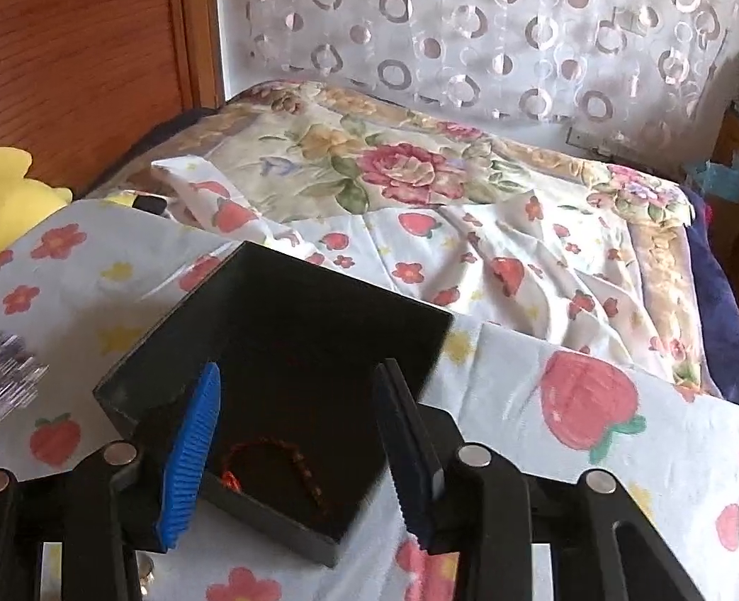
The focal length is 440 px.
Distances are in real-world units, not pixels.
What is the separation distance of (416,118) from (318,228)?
61.8 centimetres

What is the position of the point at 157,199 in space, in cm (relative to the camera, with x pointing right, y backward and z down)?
(-36.0, -67.0, -17.2)

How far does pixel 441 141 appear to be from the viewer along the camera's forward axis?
1.119m

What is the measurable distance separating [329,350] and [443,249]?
56.0cm

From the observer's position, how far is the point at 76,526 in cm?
5.1

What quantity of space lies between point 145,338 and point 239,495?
0.094 metres

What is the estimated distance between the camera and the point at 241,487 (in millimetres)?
199

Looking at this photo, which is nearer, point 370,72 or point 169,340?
point 169,340

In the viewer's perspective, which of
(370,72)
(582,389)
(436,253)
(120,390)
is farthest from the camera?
(370,72)

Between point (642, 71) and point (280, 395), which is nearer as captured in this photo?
point (280, 395)

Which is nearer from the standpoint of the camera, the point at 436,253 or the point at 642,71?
the point at 436,253

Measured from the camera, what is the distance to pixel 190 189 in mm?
693

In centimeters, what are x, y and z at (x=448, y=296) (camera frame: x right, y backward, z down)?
(12.2, -66.2, -0.4)

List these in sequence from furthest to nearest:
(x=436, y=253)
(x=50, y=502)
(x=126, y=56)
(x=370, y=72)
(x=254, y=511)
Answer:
(x=370, y=72), (x=126, y=56), (x=436, y=253), (x=254, y=511), (x=50, y=502)

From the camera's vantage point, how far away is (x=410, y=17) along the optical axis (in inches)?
62.48

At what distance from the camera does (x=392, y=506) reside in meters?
0.202

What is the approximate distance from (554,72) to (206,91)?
1408 millimetres

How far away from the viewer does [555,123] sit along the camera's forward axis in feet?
5.638

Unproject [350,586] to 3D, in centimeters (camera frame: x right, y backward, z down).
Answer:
(-0.3, -17.1, 13.2)

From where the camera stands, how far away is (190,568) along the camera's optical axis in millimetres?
165

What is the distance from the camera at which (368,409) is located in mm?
234

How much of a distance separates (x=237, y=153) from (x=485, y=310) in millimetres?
640

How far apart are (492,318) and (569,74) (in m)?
1.476
